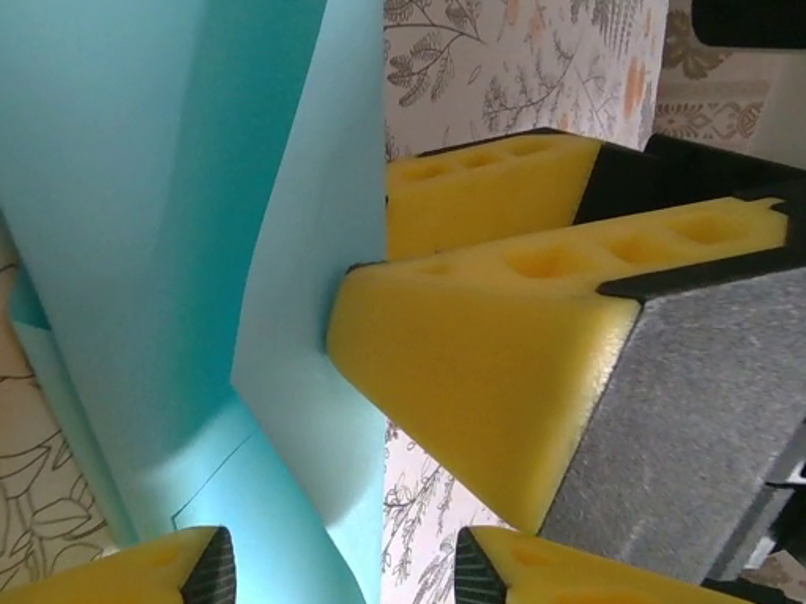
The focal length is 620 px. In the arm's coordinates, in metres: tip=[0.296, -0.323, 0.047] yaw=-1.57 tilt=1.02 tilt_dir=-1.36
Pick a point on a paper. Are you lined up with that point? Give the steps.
Paper: pixel (171, 186)
Where the gripper would land if it went straight down: (226, 510)
Gap right in the image ≈ -0.005 m
Gap up in the image ≈ 0.055 m
Image right, in the arm's axes = (cos(yaw), sin(yaw)) = (cos(-1.57), sin(-1.57)) = (0.001, -1.000)
Image up, in the arm's axes = (-sin(yaw), cos(yaw)) = (1.000, 0.001)
Move = gap right * image right + gap up * image up = -0.005 * (0.001, -1.000) + 0.055 * (1.000, 0.001) = (0.055, 0.005) m
New position = tip + move = (0.296, -0.323) + (0.055, 0.005) = (0.351, -0.318) m
Distance to move = sqrt(0.055^2 + 0.005^2) = 0.055 m
Lined up (within 0.02 m)? 0.055 >= 0.02, so no
